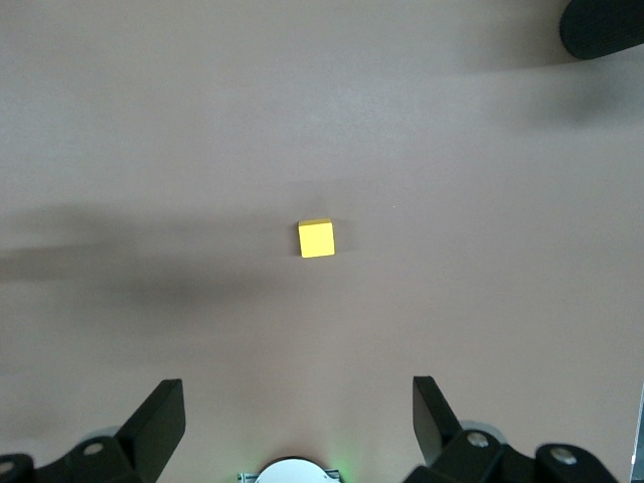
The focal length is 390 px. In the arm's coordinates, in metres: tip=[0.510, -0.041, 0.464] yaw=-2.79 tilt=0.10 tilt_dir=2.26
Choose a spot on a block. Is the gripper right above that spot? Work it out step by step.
Block: pixel (317, 238)
Going straight down, the gripper lands at: (305, 224)
Error right in the picture ≈ 0.018 m
Error up in the picture ≈ -0.020 m
Picture right, in the arm's axes = (cos(yaw), sin(yaw)) = (cos(-2.79), sin(-2.79)) = (-0.939, -0.344)
Picture up, in the arm's axes = (-sin(yaw), cos(yaw)) = (0.344, -0.939)
Move = error right × picture right + error up × picture up = 0.018 × (-0.939, -0.344) + (-0.020) × (0.344, -0.939) = (-0.024, 0.013) m
Target = tip + move = (0.510, -0.041) + (-0.024, 0.013) = (0.486, -0.028) m
Distance to move = √((-0.024)² + 0.013²) = 0.027 m
Lined up (within 0.02 m)? 0.027 ≥ 0.02, so no
